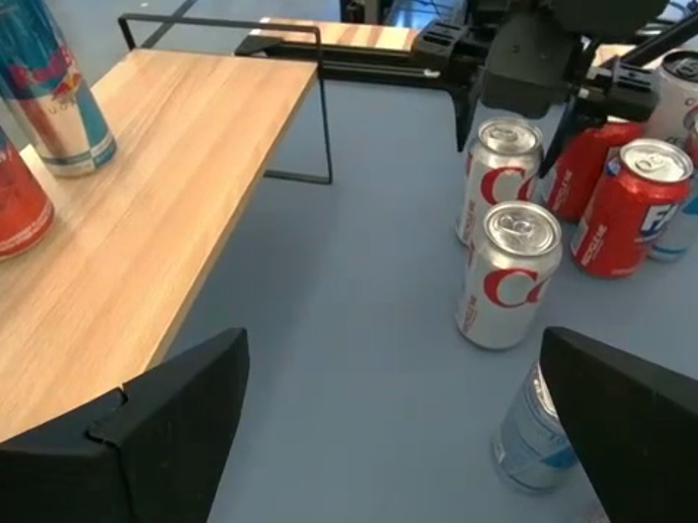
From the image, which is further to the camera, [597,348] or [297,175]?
[297,175]

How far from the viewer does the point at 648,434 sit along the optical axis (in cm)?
7.3

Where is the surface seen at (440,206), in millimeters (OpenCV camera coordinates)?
(103, -62, 538)

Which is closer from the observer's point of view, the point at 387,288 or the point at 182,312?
the point at 182,312

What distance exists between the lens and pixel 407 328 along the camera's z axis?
43.5cm

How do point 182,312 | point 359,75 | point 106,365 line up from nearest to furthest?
1. point 106,365
2. point 182,312
3. point 359,75

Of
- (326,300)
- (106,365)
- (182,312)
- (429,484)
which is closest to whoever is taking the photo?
(106,365)

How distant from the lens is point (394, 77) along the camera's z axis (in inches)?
27.86

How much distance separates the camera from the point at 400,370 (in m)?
0.407

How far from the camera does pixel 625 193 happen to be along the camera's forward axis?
389 millimetres

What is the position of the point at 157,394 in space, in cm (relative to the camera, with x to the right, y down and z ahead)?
(-2.9, 2.0, 7.2)

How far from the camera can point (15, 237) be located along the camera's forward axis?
297 millimetres

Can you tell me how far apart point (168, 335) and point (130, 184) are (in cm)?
14.1

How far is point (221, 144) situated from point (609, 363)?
35.0cm

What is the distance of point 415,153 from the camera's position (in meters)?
0.602

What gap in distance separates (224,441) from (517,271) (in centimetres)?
28.6

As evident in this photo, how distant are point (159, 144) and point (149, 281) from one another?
0.472 ft

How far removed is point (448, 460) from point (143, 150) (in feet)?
1.110

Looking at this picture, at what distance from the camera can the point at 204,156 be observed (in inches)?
14.67

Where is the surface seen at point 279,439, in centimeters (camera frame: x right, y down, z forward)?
(-5.4, 14.0, 37.2)

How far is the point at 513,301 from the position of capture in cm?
36.1

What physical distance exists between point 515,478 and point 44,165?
412mm

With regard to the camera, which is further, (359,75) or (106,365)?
(359,75)
